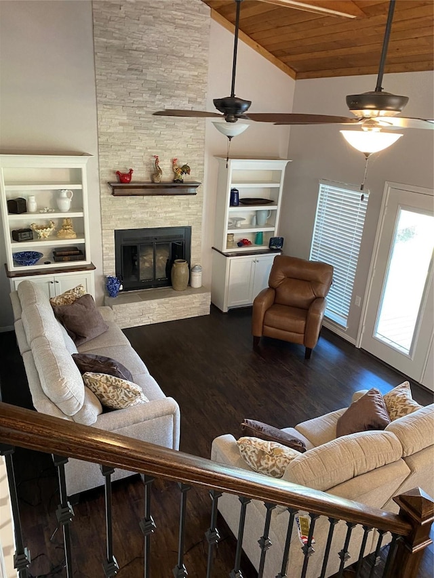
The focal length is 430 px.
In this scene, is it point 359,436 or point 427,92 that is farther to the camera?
point 427,92

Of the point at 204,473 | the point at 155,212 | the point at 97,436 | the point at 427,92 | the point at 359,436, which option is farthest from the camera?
the point at 155,212

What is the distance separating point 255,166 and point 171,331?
2.62 metres

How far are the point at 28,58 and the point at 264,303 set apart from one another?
12.7 ft

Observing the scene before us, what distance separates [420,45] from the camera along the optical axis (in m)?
4.03

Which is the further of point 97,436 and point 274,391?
point 274,391

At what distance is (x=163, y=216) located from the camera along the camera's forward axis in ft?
19.7

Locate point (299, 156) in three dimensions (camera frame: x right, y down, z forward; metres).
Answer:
(1.23, -1.98, 6.41)

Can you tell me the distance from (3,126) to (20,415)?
4.92 metres

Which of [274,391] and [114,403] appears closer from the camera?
[114,403]

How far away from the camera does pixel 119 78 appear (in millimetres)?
5203

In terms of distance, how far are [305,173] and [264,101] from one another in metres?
1.18

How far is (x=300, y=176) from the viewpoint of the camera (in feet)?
21.1

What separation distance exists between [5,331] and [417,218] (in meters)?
5.14

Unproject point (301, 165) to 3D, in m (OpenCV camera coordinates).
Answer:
(1.25, -1.83, 6.38)

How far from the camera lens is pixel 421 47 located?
4059 mm

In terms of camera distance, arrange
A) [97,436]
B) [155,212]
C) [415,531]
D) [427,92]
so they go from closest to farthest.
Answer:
[97,436] < [415,531] < [427,92] < [155,212]

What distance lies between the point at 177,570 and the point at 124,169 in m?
5.04

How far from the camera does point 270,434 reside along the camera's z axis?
280 centimetres

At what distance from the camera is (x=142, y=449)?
3.34ft

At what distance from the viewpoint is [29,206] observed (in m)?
5.03

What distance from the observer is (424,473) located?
2600 millimetres

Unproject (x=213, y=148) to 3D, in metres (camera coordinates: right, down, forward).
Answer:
(-0.04, -2.00, 6.12)
